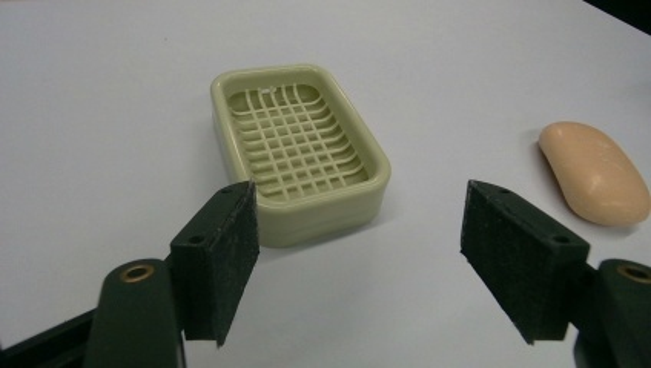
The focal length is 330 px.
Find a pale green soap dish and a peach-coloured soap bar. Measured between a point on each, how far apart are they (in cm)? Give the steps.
Pale green soap dish: at (300, 143), depth: about 21.8 cm
Peach-coloured soap bar: at (604, 189), depth: about 21.0 cm
Difference across the image: about 19.7 cm
Depth difference = 21.8 - 21.0 = 0.8 cm
Distance = sqrt(difference across the image^2 + depth difference^2) = sqrt(19.7^2 + 0.8^2) = 19.7 cm
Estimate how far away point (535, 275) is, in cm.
7.1
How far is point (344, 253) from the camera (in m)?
0.183
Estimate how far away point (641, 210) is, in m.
0.208
